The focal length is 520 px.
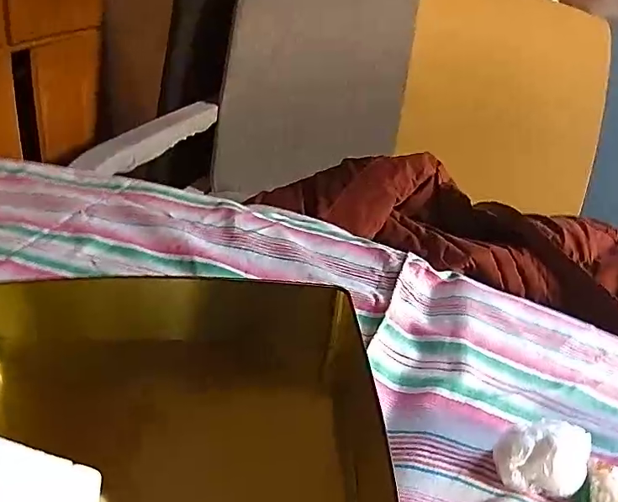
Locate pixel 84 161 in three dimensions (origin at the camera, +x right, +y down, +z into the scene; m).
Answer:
(-0.340, -0.155, 0.755)

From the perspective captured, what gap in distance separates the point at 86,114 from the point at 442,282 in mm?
1219

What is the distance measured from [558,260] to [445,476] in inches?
15.00

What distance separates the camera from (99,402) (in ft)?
0.984

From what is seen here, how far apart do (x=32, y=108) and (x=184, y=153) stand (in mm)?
419

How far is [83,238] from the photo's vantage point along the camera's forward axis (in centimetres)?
49.4

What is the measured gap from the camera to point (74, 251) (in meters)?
0.468

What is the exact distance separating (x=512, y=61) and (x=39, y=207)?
0.842 meters

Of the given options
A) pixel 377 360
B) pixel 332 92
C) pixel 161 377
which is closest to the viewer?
pixel 161 377

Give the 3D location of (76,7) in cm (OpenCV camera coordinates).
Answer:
(-58.5, -71.8, 122.1)

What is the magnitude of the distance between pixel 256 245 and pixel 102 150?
0.448 meters

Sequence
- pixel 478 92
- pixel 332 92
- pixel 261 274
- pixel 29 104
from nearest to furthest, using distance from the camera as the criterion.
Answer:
pixel 261 274 < pixel 478 92 < pixel 332 92 < pixel 29 104

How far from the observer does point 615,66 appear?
2.756 feet

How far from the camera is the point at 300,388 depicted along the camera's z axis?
33.0 cm

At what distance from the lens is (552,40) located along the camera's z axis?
2.853ft

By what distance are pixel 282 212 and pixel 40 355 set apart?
0.353m

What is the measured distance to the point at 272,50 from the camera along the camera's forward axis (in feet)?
3.389

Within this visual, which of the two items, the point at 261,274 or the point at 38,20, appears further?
the point at 38,20

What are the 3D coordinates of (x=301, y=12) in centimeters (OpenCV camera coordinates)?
(0.1, -50.5, 100.3)

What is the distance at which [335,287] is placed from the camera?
0.344 meters

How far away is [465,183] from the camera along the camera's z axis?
0.974m

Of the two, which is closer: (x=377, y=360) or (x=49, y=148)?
(x=377, y=360)
